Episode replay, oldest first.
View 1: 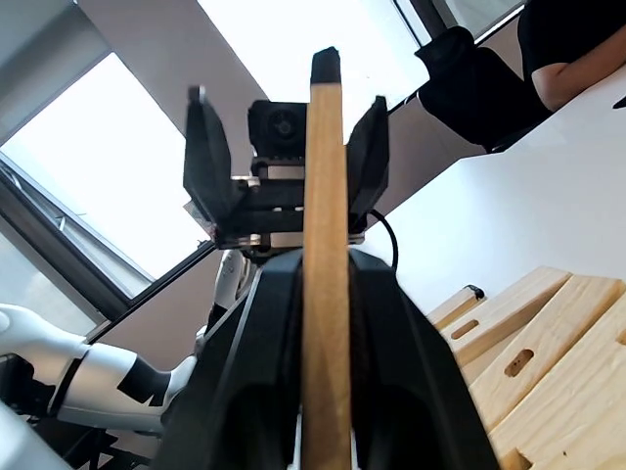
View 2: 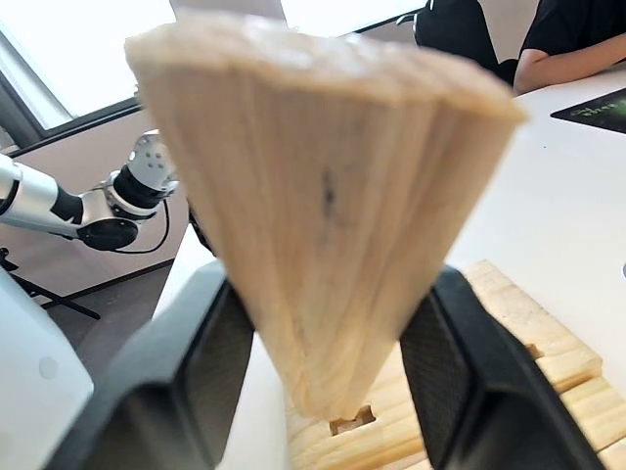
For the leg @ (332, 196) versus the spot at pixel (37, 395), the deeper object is the spot at pixel (37, 395).
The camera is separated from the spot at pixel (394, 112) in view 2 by 0.044 m.
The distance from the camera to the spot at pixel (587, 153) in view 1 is 0.473 m.
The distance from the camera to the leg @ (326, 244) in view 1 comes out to 0.082 m.
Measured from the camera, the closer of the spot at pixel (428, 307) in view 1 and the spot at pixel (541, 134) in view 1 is the spot at pixel (428, 307) in view 1.
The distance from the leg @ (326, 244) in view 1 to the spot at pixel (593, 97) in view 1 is 0.888 m.
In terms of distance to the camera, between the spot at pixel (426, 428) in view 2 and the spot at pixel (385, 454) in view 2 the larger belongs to the spot at pixel (385, 454) in view 2.
